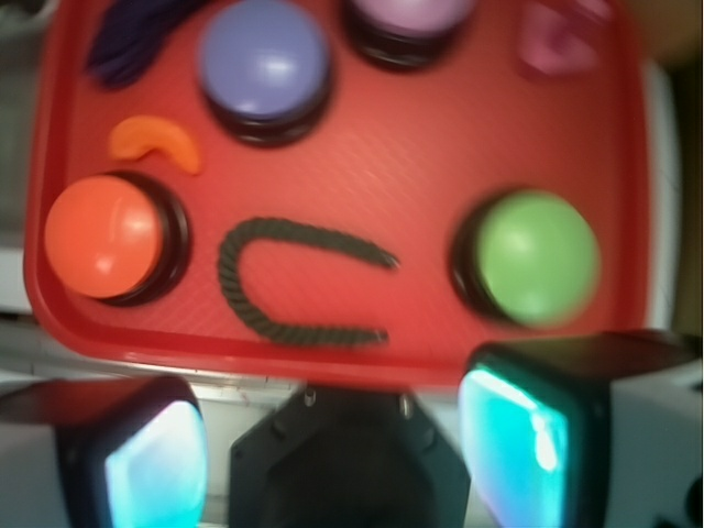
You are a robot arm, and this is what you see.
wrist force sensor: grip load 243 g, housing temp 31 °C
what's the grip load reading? The grip load is 243 g.
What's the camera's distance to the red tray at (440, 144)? 22.7 centimeters
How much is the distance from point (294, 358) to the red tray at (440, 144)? 16.2 centimeters
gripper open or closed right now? Open, fingers wide apart.
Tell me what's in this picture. A wrist-camera view of a red tray holding several round coloured buttons, a bent dark cord and a few small items, with the gripper's fingers at the bottom edge.
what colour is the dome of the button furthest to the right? Light green.
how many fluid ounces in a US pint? There are 16 US fluid ounces in a US pint.
